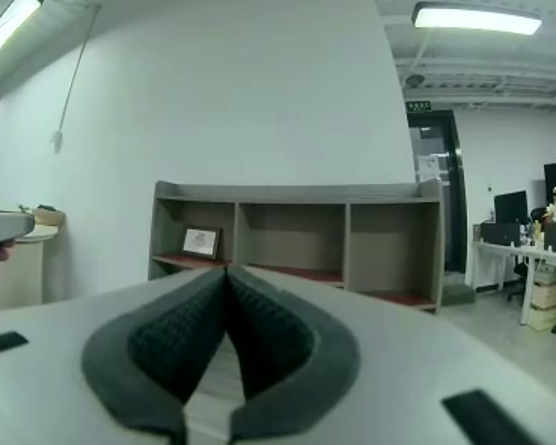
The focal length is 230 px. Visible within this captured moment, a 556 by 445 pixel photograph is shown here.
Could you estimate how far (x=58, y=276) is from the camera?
0.997 metres

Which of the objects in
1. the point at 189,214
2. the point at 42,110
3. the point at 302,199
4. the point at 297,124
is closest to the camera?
the point at 302,199

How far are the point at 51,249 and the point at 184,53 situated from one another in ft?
4.597

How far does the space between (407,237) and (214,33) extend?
3.690ft

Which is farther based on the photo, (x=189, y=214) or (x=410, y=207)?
(x=189, y=214)

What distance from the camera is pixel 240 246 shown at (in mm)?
682

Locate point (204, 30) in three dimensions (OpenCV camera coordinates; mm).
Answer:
(-320, -893, 779)

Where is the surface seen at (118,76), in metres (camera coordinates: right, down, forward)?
(-0.874, -0.775, 0.870)

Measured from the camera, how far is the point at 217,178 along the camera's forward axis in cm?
80.3

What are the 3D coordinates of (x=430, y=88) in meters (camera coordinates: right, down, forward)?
(2.184, -1.642, 2.569)

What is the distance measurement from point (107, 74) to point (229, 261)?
4.148 feet

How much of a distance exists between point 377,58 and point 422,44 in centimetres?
170.8

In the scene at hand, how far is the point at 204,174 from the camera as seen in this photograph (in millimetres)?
811

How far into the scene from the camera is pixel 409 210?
68.8 cm

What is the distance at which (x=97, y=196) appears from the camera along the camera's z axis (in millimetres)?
914

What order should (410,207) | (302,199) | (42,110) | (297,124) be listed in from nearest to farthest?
1. (302,199)
2. (410,207)
3. (297,124)
4. (42,110)

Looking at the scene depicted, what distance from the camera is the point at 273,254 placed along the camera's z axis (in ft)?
2.537

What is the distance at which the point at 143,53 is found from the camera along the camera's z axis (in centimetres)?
83.8

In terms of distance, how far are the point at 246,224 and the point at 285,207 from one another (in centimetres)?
14.0

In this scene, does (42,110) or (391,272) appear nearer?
(391,272)

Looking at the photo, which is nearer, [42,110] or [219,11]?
[219,11]

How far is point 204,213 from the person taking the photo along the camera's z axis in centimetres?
81.0

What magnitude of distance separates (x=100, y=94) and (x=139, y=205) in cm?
76.9
